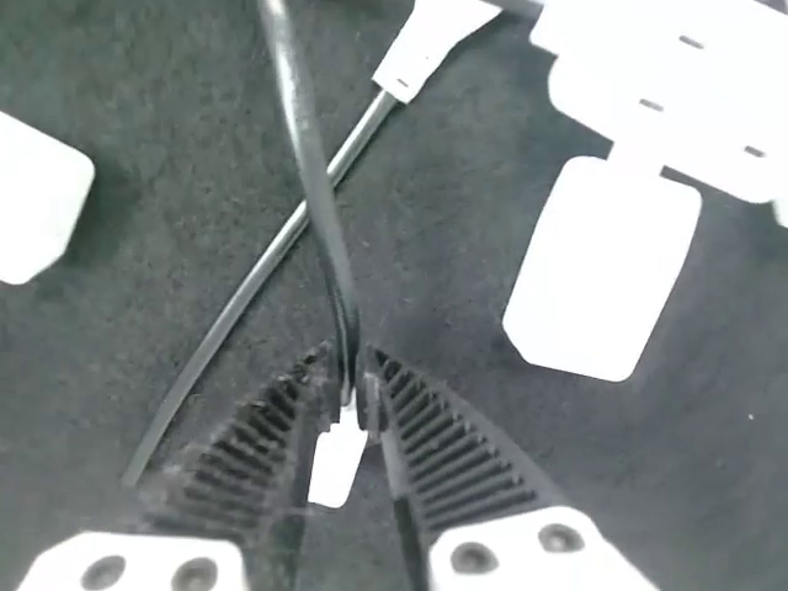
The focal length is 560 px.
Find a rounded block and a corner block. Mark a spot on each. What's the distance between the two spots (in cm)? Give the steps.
Rounded block: at (603, 283), depth ~ 14.5 cm
Corner block: at (37, 198), depth ~ 13.1 cm
Offset across the image ~ 13.9 cm
Depth offset = 14.5 - 13.1 = 1.4 cm
Total distance = sqrt(offset across the image**2 + depth offset**2) = sqrt(13.9**2 + 1.4**2) = 14.0 cm
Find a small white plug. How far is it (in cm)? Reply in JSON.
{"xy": [335, 466], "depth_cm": 16.9}
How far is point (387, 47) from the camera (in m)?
0.13
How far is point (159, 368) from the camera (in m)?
0.15
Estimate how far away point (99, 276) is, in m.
0.14
